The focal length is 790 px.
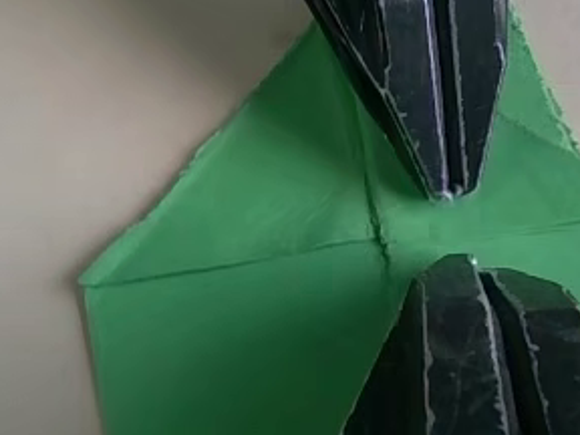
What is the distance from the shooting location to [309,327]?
10.4 cm

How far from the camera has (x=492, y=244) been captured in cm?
10.8

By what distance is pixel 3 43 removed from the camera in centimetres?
12.6

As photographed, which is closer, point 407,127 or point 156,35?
point 407,127

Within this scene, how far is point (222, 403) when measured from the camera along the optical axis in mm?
100

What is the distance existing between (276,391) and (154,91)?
0.049m

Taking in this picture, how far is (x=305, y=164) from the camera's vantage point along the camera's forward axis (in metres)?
0.115

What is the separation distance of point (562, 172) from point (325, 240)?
37 mm

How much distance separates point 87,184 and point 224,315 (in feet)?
0.090

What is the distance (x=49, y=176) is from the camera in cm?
11.6

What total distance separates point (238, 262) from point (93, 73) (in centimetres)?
3.8

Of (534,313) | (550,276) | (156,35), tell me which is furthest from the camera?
(156,35)

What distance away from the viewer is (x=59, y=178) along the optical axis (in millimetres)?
115

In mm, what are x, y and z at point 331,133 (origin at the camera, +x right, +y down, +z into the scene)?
(6, -12, 117)

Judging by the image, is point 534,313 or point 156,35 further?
point 156,35

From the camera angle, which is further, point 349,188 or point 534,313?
point 349,188

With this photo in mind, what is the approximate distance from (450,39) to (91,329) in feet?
0.191

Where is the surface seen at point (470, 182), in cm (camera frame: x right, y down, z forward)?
(2.5, -0.5, 10.6)

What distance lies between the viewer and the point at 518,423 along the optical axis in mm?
65

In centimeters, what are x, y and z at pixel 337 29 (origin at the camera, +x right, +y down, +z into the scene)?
(0.6, -2.4, 10.1)

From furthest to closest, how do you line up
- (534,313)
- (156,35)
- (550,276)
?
(156,35) → (550,276) → (534,313)

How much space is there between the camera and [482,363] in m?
0.068

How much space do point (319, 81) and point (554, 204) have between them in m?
0.040
